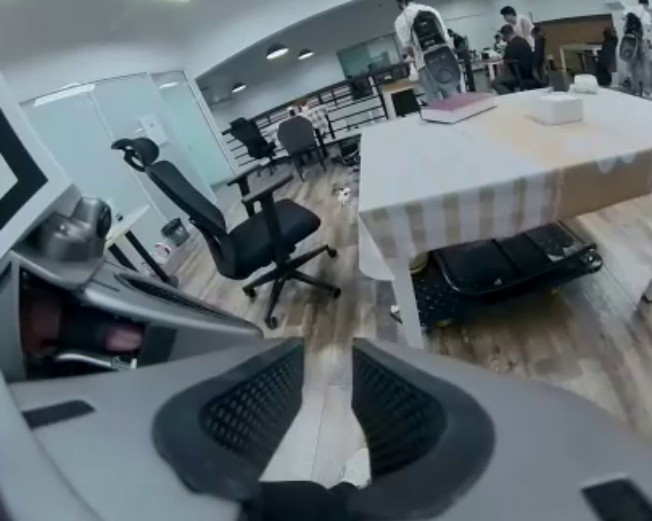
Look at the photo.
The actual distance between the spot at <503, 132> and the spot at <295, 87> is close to 4.92 meters.
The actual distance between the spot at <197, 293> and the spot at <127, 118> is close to 2.54 meters.
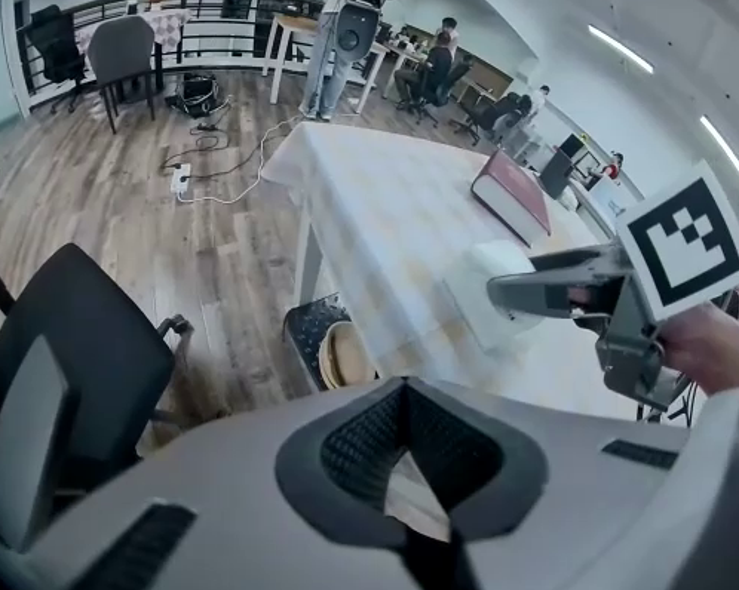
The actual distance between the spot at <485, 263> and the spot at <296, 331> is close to 0.67 meters.
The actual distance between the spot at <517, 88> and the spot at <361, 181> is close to 5.86 meters.
